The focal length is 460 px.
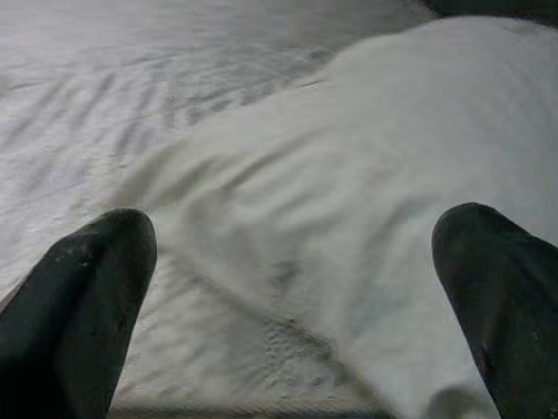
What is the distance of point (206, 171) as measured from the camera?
0.361m

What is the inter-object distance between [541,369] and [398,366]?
208mm

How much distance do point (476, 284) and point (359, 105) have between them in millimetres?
280

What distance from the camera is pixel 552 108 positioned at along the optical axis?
0.364m

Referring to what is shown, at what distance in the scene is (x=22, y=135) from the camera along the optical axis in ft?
1.887

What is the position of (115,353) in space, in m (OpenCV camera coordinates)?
(-0.029, 0.026, 0.081)

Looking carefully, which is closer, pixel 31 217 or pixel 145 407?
pixel 145 407

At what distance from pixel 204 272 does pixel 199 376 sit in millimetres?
92

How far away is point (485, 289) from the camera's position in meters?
0.084

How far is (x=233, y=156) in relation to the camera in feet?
1.148

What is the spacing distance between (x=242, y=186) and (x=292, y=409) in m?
0.162

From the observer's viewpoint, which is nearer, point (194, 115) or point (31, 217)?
point (31, 217)

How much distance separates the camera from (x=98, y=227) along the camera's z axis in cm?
8.4

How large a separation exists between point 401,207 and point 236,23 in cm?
85.8

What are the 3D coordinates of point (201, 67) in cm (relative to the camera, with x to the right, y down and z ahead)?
(-13.9, -25.2, 80.4)

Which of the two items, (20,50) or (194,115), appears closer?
(194,115)

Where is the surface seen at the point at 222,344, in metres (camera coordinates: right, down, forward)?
(-0.044, 0.104, 0.352)

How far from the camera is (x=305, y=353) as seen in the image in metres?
0.352

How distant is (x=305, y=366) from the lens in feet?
1.130

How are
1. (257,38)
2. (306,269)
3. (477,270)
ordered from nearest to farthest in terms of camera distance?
(477,270) → (306,269) → (257,38)

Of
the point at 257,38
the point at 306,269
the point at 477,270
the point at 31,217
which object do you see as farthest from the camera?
the point at 257,38

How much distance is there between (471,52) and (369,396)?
313 millimetres

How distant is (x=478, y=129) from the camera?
323 millimetres
